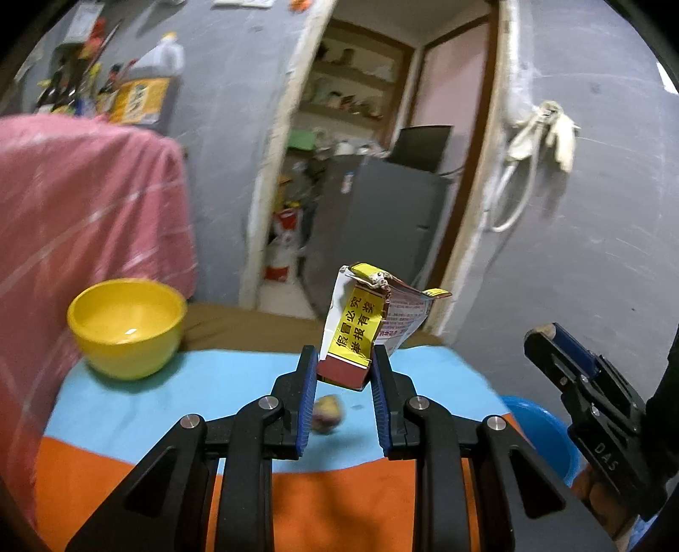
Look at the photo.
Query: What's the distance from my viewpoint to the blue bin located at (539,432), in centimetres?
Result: Somewhere near 38cm.
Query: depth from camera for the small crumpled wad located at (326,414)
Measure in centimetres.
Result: Approximately 22cm.
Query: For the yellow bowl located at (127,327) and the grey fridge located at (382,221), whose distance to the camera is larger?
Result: The grey fridge is the more distant one.
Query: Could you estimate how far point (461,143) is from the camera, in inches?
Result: Approximately 42in.
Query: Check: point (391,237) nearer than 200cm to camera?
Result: yes
